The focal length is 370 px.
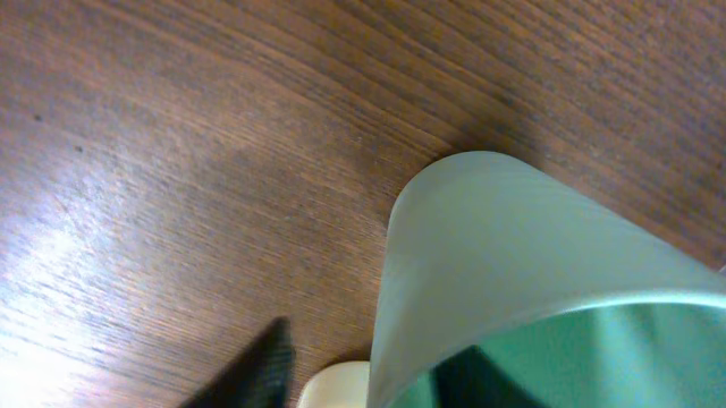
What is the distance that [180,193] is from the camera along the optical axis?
0.438 feet

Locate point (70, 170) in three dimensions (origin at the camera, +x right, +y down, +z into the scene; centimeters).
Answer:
(-10.4, -1.2, 12.9)

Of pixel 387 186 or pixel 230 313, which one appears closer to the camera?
pixel 387 186

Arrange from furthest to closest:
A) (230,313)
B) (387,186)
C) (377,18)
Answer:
1. (230,313)
2. (387,186)
3. (377,18)

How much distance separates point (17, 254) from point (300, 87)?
13.5cm

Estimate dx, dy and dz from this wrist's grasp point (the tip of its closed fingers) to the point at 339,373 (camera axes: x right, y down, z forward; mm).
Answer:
(-10, 42, 69)

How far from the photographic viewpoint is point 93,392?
0.186 metres

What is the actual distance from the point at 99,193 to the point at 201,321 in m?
0.068

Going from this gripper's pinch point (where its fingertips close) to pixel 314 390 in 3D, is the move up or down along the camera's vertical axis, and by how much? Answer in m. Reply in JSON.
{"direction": "down", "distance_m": 0.050}

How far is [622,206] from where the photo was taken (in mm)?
136

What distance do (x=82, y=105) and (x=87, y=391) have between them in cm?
15.1

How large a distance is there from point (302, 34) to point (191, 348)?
14.7 cm

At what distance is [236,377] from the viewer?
64 millimetres

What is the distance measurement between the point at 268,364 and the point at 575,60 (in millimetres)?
120

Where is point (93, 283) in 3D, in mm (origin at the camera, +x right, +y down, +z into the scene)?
(-114, 33, 153)

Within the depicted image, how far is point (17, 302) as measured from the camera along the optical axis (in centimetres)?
15.8

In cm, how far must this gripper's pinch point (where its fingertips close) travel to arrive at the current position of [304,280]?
6.1

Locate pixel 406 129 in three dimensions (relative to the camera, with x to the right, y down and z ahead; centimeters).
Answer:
(1.4, -2.5, 12.3)

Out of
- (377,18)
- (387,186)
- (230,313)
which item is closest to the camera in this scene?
(377,18)

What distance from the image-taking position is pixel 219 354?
0.566 feet

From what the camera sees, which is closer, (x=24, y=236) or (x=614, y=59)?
(x=614, y=59)

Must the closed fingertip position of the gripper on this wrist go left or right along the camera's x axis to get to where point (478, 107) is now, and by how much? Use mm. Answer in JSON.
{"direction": "right", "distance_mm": 38}

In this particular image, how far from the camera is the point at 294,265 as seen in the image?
0.149 m

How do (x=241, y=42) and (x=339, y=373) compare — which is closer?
(x=241, y=42)

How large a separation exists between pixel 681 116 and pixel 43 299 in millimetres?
255

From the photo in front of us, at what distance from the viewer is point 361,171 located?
13.0 centimetres

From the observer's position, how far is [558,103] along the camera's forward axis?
11.9 centimetres
